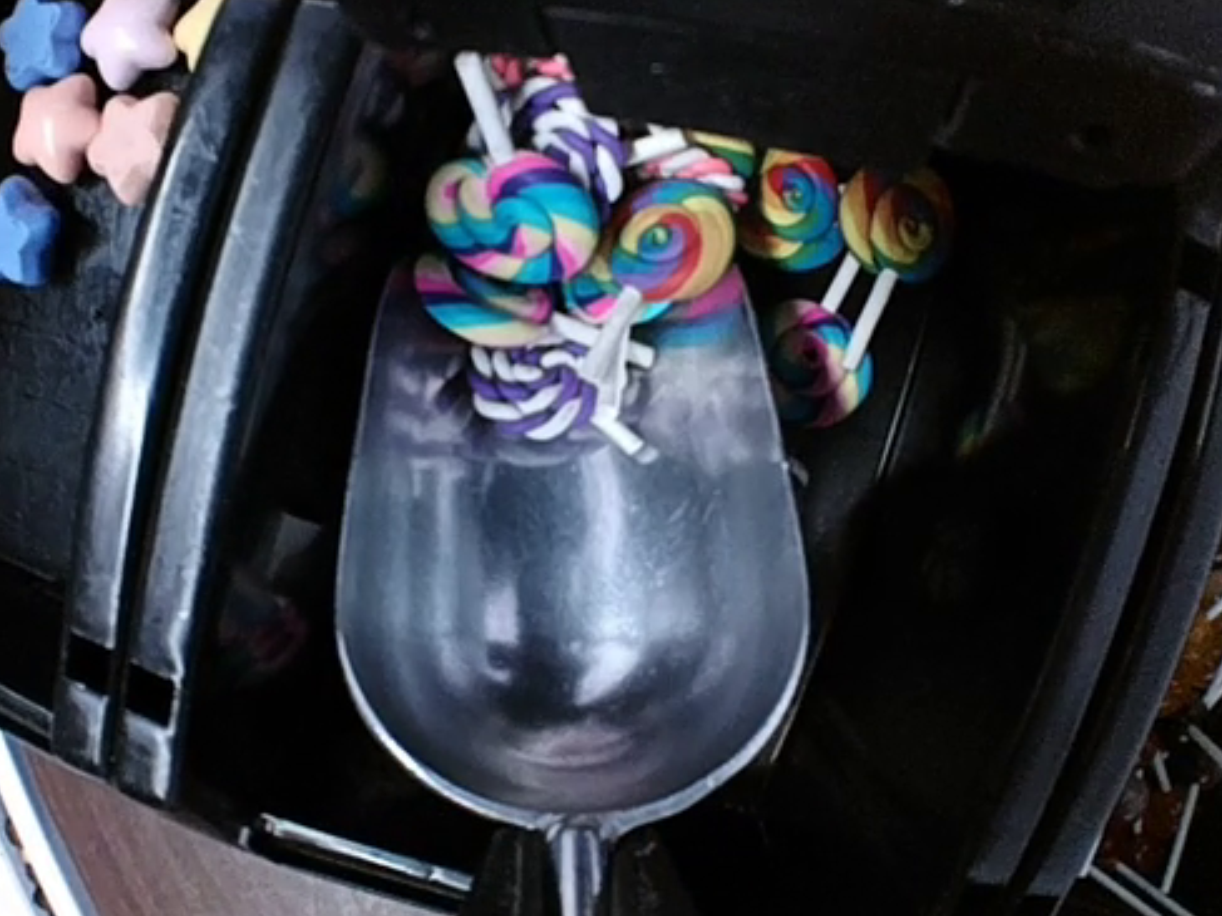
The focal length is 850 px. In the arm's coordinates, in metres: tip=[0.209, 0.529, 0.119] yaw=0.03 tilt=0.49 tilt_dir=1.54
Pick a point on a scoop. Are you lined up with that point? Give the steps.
Scoop: pixel (578, 616)
Where the gripper would land: (578, 864)
Error right in the image: about 0.001 m
Error up in the image: about 0.028 m
Image right, in the arm's axes = (cos(yaw), sin(yaw)) = (cos(0.03), sin(0.03)) = (1.000, 0.030)
Image up, in the arm's axes = (-sin(yaw), cos(yaw)) = (-0.030, 1.000)
Move = error right * image right + error up * image up = 0.001 * (1.000, 0.030) + 0.028 * (-0.030, 1.000) = (0.000, 0.028) m
New position = tip + move = (0.209, 0.529) + (0.000, 0.028) = (0.209, 0.557) m
Distance to move = sqrt(0.000^2 + 0.028^2) = 0.028 m
Lined up (within 0.02 m)? 0.028 >= 0.02, so no
